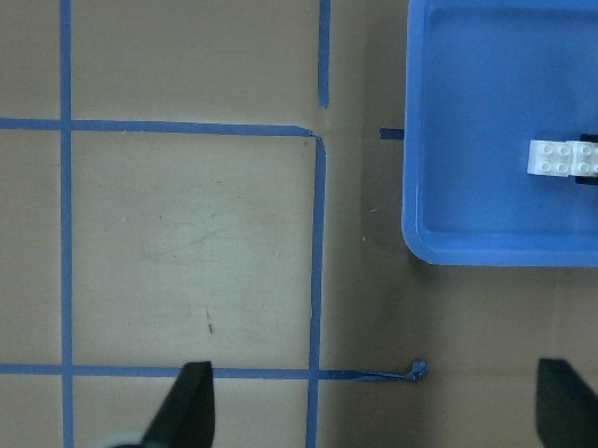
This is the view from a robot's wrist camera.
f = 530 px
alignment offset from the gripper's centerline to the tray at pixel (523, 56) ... right 16.2 centimeters, then up 13.1 centimeters
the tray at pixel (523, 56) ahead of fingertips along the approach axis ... 36.4 centimeters
